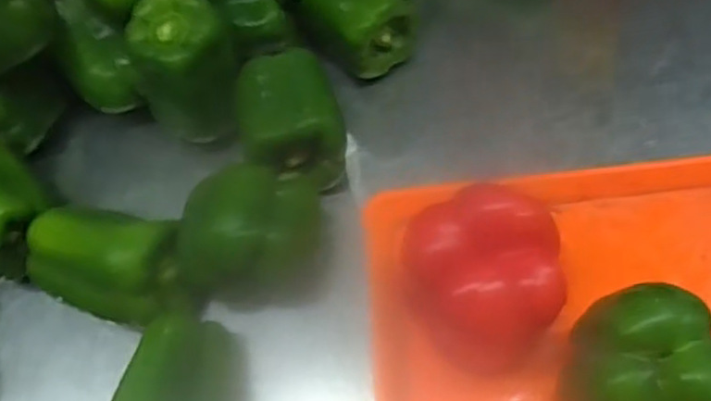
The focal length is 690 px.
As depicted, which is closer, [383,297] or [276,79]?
[383,297]

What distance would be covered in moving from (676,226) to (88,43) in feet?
1.495

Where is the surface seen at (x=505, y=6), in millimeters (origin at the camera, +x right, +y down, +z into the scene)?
(135, -175, 615)

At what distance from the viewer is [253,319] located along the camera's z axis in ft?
1.734

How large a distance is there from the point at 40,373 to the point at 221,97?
0.796ft

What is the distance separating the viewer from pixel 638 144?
561mm

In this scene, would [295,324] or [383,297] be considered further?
[295,324]

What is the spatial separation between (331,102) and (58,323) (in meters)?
0.265

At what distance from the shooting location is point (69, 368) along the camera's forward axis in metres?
0.506

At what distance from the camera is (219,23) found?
51.4 centimetres

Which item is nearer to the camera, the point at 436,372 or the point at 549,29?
the point at 436,372

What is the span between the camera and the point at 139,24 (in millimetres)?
505

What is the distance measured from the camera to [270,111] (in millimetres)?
504

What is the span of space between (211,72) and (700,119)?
0.398 m

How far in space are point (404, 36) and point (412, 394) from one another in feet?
1.112

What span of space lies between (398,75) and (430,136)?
0.075m

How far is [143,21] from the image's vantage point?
0.506 meters

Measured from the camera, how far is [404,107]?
0.597m

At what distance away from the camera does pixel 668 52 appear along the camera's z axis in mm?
599

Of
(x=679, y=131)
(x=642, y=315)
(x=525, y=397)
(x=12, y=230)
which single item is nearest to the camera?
(x=642, y=315)

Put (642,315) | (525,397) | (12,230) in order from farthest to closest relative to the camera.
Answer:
(12,230)
(525,397)
(642,315)

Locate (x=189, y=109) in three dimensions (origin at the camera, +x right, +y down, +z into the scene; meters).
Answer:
(-0.126, -0.069, 0.524)

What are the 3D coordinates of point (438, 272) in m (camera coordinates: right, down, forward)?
(0.038, 0.033, 0.311)
